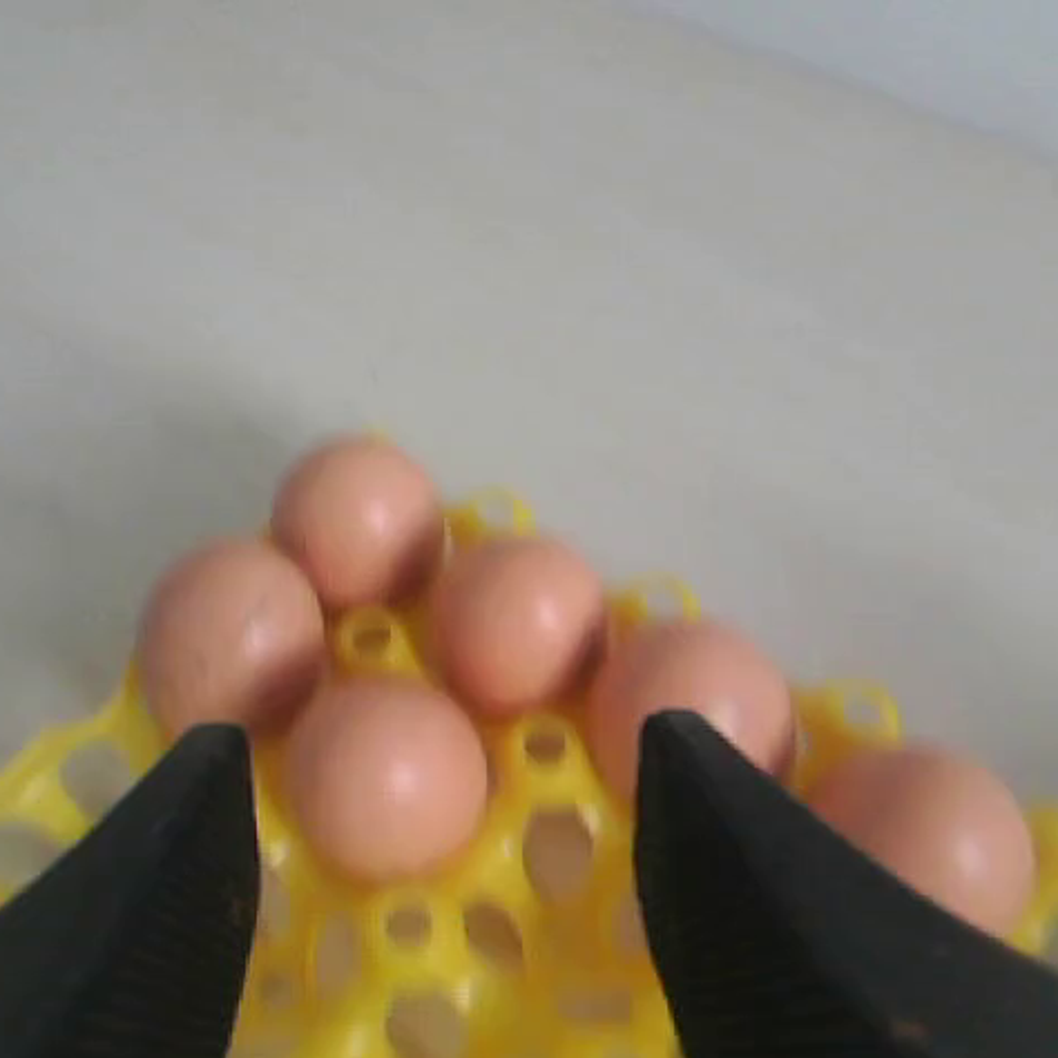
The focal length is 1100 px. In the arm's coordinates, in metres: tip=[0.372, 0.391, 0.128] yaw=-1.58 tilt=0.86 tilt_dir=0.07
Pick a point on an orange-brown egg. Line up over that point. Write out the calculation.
Orange-brown egg: pixel (704, 668)
Where the gripper would land: (471, 920)
Gap right in the image ≈ 0.047 m
Gap up in the image ≈ 0.046 m
Image right, in the arm's axes = (cos(yaw), sin(yaw)) = (cos(-1.58), sin(-1.58)) = (-0.009, -1.000)
Image up, in the arm's axes = (-sin(yaw), cos(yaw)) = (1.000, -0.009)
Move = gap right × image right + gap up × image up = 0.047 × (-0.009, -1.000) + 0.046 × (1.000, -0.009) = (0.046, -0.047) m
Target = tip + move = (0.372, 0.391) + (0.046, -0.047) = (0.418, 0.344) m
Length of the move = √(0.046² + (-0.047)²) = 0.066 m
Lined up before the move (within 0.02 m)? 0.066 ≥ 0.02, so no
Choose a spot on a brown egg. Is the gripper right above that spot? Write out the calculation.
Brown egg: pixel (233, 630)
Where the gripper would land: (471, 920)
Gap right in the image ≈ -0.048 m
Gap up in the image ≈ 0.056 m
Image right, in the arm's axes = (cos(yaw), sin(yaw)) = (cos(-1.58), sin(-1.58)) = (-0.009, -1.000)
Image up, in the arm's axes = (-sin(yaw), cos(yaw)) = (1.000, -0.009)
Move = gap right × image right + gap up × image up = -0.048 × (-0.009, -1.000) + 0.056 × (1.000, -0.009) = (0.056, 0.047) m
Target = tip + move = (0.372, 0.391) + (0.056, 0.047) = (0.428, 0.438) m
Length of the move = √(0.056² + 0.047²) = 0.073 m
Lined up (within 0.02 m)? 0.073 ≥ 0.02, so no
